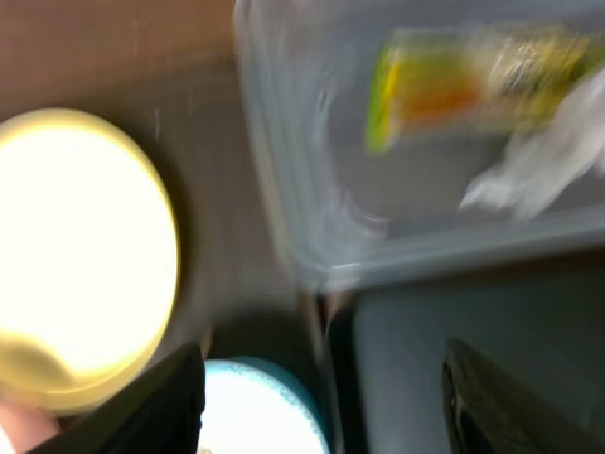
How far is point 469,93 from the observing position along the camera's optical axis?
213 millimetres

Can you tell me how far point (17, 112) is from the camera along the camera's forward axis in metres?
0.308

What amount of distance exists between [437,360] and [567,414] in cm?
7.5

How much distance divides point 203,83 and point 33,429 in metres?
0.252

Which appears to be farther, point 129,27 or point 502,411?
point 129,27

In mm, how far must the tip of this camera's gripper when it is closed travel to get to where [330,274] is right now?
158

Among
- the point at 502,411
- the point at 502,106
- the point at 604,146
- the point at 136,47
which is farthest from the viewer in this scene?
the point at 136,47

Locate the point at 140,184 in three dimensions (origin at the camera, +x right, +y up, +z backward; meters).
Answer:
(-0.105, 0.028, -0.270)

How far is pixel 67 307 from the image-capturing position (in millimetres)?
292

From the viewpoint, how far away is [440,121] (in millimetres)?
221

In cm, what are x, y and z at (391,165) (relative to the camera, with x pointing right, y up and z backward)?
(5.3, 3.7, -24.3)

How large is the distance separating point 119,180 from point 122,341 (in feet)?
0.356

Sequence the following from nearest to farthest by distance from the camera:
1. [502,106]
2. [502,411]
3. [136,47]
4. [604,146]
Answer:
[502,411]
[604,146]
[502,106]
[136,47]

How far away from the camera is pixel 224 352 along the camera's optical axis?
0.882ft

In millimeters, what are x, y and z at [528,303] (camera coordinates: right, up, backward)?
(130, -44, -229)

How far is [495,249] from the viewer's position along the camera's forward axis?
23.2cm

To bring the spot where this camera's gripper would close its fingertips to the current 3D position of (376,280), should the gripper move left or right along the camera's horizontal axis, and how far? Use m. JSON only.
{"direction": "right", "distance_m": 0.042}

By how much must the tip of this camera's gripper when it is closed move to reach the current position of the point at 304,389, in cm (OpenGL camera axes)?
(-0.1, -6.5, -15.6)

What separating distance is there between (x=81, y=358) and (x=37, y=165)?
0.457 feet

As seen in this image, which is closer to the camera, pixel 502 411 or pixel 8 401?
pixel 502 411

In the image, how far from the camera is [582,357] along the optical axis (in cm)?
22.2

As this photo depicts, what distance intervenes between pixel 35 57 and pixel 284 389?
29.9 centimetres

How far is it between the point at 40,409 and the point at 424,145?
0.309 m

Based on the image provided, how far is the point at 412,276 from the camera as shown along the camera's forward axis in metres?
0.243

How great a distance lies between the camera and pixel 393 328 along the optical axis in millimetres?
245

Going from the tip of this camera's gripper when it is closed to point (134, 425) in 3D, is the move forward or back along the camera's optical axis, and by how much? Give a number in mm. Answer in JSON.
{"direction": "back", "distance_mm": 33}

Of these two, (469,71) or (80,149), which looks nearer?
(469,71)
